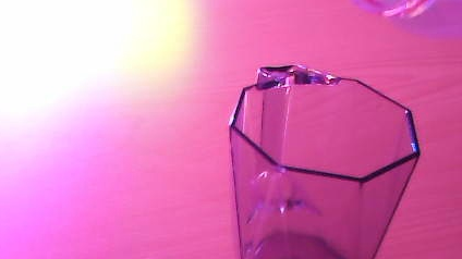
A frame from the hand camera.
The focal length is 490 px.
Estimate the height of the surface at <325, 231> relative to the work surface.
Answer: Its height is 2.8 in.
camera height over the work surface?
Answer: It's 8.8 in up.
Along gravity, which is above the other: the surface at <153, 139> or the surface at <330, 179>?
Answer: The surface at <330, 179> is higher.
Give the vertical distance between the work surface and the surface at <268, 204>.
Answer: It's 3.1 in up.
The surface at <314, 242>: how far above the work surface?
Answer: It's 2.5 in up.
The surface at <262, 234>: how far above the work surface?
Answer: It's 2.4 in up.
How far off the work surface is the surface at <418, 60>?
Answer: Its height is 0.0 in.
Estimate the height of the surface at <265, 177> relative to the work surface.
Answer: It's 3.7 in up.
